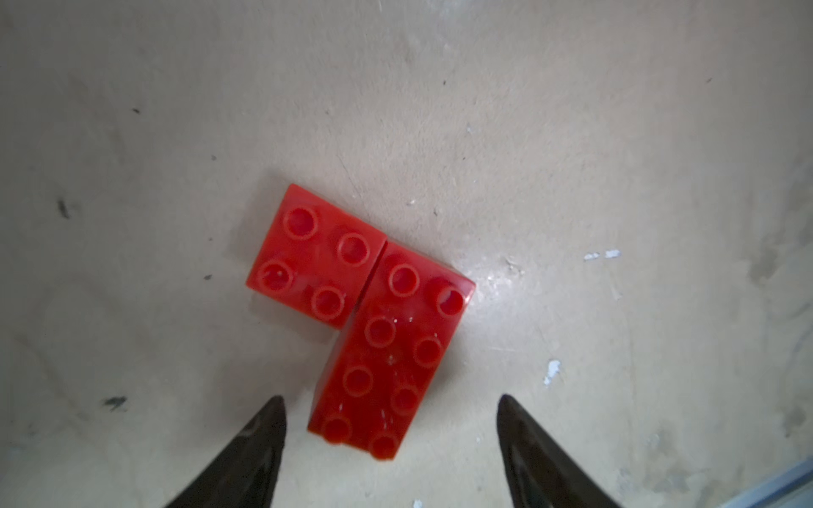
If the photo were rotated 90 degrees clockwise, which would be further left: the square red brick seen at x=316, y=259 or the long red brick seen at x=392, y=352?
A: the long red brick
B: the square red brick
A
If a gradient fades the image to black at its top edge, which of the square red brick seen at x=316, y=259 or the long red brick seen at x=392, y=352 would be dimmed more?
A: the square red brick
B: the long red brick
A
